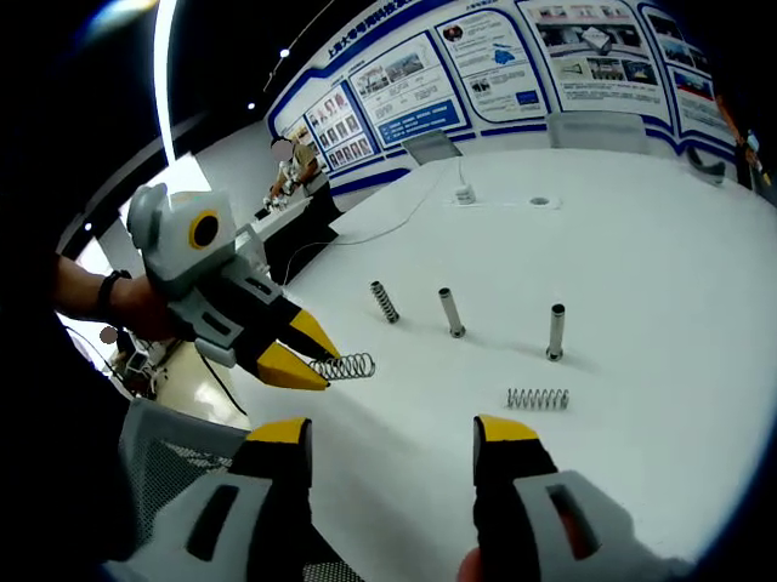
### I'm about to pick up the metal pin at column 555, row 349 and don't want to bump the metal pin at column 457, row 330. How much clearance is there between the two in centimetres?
roughly 9.1 cm

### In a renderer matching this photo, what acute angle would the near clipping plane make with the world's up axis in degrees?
roughly 32°

